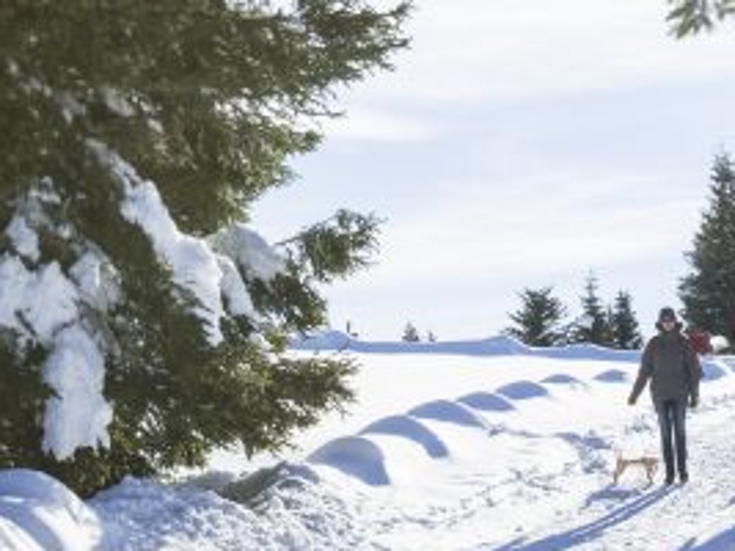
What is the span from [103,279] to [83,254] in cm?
31

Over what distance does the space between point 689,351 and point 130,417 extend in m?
7.19

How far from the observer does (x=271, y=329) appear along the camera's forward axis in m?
13.0

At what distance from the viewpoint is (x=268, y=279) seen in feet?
42.0

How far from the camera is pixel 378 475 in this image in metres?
13.9

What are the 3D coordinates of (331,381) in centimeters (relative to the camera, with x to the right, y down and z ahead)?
(-36, 118, 1361)

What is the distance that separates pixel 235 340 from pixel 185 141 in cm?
227

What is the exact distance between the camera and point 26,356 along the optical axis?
36.8 ft

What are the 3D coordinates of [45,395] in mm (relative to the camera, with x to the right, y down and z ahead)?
(-2919, 1050, 11158)

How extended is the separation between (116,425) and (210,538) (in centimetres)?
191

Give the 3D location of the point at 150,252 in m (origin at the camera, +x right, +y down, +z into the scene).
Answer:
(-2.12, -0.28, 11.75)

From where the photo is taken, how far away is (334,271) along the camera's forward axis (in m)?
13.2

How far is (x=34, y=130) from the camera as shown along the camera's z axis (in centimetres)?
1137

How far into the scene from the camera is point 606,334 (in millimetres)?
66109

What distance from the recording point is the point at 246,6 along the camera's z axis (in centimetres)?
1274

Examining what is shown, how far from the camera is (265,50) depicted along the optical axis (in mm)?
12221
